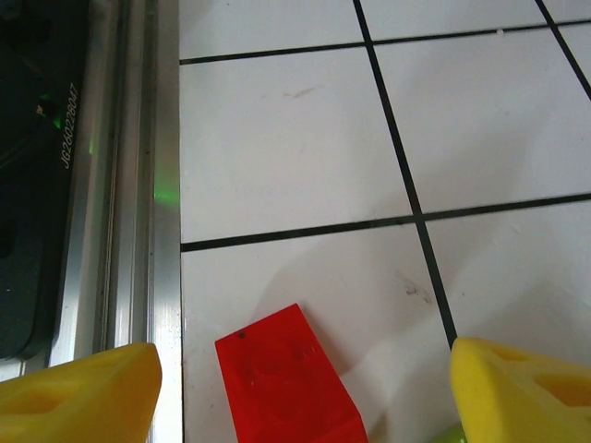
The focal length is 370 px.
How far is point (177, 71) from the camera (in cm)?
18.2
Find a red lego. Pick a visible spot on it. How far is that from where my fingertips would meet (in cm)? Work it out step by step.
Where the fingertips would meet: pixel (303, 359), depth ≈ 9.3 cm
Red lego: pixel (288, 397), depth ≈ 11.0 cm
Forward = object depth - fingertip depth = 11.0 - 9.3 = 1.7 cm
Right of the fingertips ≈ -0.4 cm
Down from the fingertips ≈ 1.8 cm
Straight-line distance = √(forward² + right² + down²) = √(1.7² + (-0.4)² + 1.8²) = 2.5 cm
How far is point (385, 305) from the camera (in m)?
0.138
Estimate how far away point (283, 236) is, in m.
0.149
